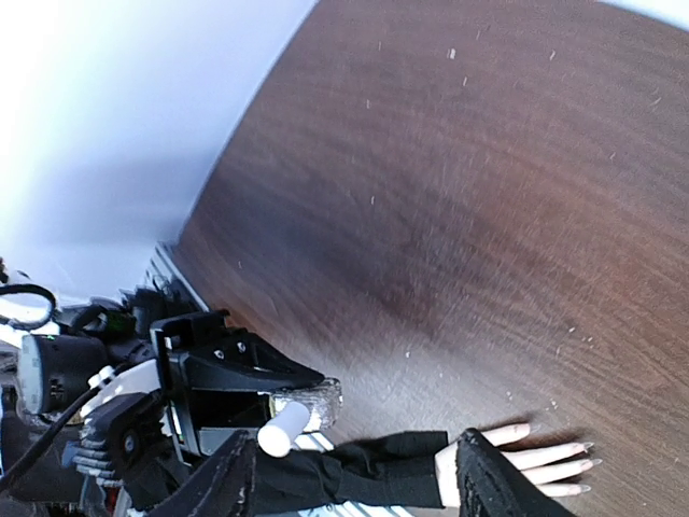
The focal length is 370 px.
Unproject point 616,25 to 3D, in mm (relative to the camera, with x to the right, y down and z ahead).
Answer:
(348, -301, 320)

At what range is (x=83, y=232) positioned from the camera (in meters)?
0.57

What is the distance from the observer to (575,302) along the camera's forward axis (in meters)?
0.32

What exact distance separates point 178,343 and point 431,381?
0.27 meters

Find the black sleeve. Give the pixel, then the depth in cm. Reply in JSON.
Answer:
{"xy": [366, 474], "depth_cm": 34.1}

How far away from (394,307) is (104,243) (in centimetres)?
58.5

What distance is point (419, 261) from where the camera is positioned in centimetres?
41.4

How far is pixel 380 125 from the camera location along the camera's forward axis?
48.0cm

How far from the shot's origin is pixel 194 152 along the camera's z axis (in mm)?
675

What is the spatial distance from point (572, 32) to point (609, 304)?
1.132 ft

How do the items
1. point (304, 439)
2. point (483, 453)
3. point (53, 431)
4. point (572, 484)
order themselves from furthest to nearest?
1. point (304, 439)
2. point (572, 484)
3. point (53, 431)
4. point (483, 453)

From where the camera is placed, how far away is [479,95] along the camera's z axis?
1.348ft

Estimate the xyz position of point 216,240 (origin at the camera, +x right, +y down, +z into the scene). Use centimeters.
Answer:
(-23.3, -2.7, 61.5)

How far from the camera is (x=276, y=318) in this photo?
20.05 inches

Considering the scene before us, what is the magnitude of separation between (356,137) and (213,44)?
370 millimetres

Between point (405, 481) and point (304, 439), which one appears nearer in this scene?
point (405, 481)

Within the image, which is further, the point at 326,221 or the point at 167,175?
the point at 167,175

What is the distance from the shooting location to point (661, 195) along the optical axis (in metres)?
0.28
